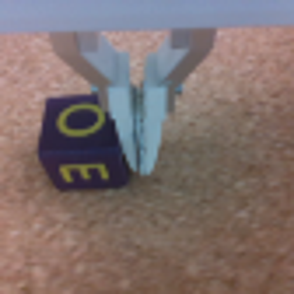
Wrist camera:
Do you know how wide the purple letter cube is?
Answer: roughly 3.4 centimeters
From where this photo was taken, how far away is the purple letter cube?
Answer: roughly 15.7 centimeters
